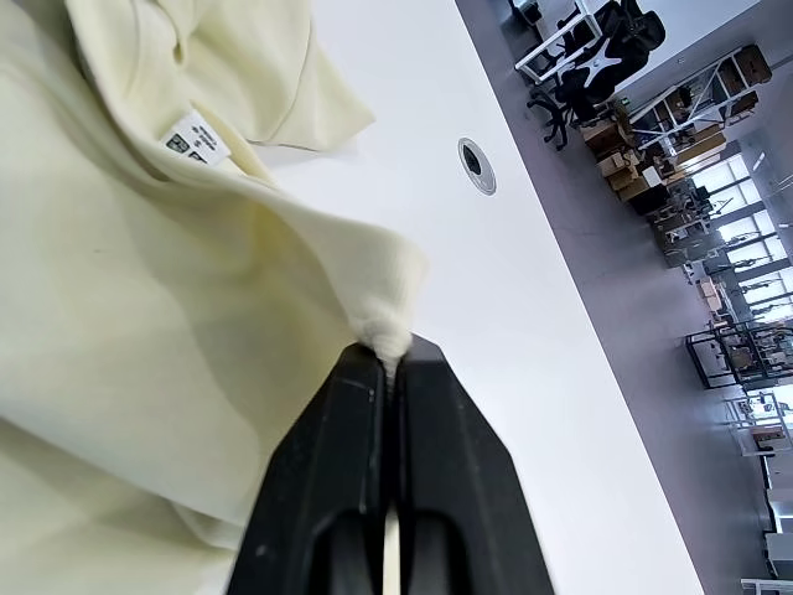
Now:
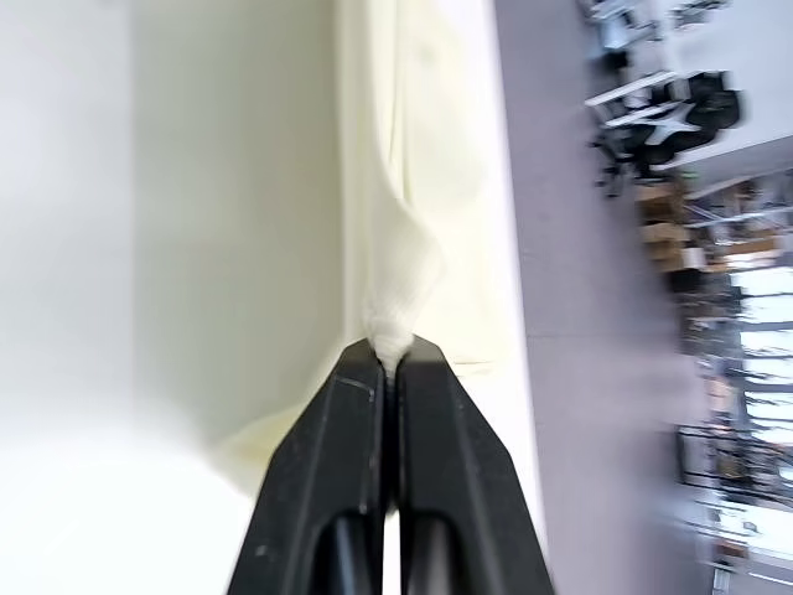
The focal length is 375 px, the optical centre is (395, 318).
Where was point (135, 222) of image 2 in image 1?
hidden
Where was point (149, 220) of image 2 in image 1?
hidden
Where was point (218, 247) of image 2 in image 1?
hidden
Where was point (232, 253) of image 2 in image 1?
hidden
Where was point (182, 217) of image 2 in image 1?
hidden
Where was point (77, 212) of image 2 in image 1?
hidden
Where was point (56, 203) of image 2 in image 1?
hidden
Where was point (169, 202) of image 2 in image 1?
hidden
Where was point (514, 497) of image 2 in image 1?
on the gripper
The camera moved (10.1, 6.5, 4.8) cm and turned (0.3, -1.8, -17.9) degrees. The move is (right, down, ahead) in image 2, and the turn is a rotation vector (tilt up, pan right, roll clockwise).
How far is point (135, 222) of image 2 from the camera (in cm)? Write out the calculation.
Same point in image 1: hidden, so can't triangulate
Estimated depth ≈ 15.3 cm
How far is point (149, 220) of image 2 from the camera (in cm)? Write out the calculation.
Same point in image 1: hidden, so can't triangulate
Estimated depth ≈ 15.7 cm
